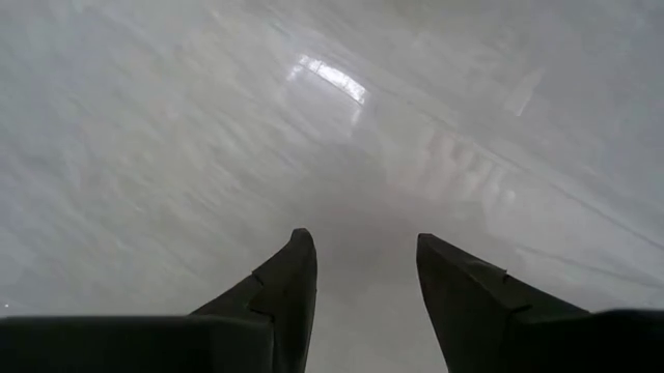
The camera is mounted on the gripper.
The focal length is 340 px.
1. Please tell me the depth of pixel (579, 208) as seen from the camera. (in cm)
13.4
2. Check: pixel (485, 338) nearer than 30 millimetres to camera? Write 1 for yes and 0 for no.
0
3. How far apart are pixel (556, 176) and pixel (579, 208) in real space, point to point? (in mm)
16
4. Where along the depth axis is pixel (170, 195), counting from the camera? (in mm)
142
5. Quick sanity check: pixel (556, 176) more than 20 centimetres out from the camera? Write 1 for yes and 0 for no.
0
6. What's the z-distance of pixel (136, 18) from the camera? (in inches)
5.5
